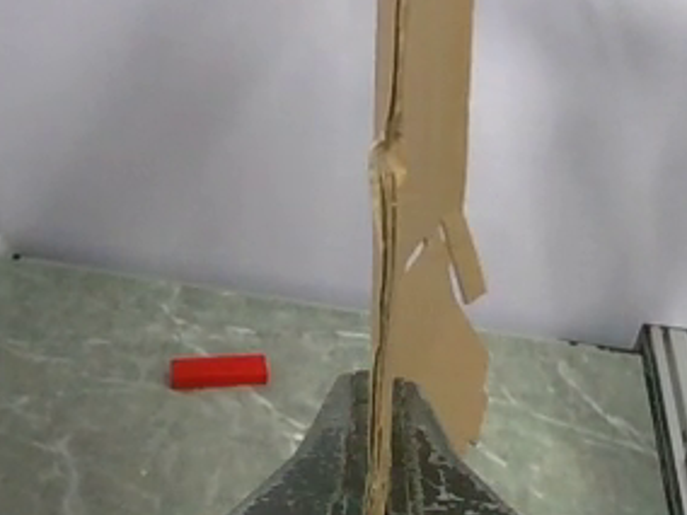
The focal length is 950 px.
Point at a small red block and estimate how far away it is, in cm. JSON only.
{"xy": [206, 373], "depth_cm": 85.4}
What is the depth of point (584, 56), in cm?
86.3
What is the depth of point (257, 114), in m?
0.931
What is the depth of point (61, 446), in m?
0.777
